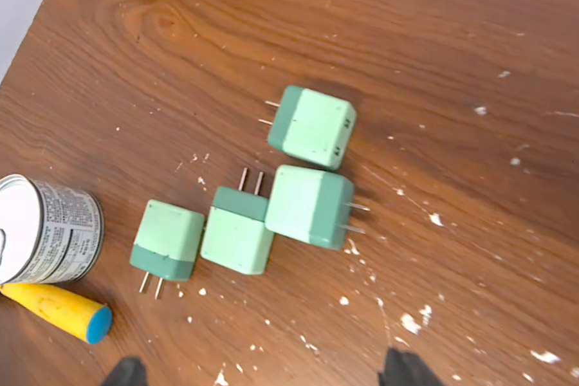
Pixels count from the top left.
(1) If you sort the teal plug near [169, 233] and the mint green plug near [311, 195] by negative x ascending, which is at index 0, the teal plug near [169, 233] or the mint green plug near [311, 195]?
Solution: the mint green plug
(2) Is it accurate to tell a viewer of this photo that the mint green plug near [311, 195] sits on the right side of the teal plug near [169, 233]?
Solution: yes
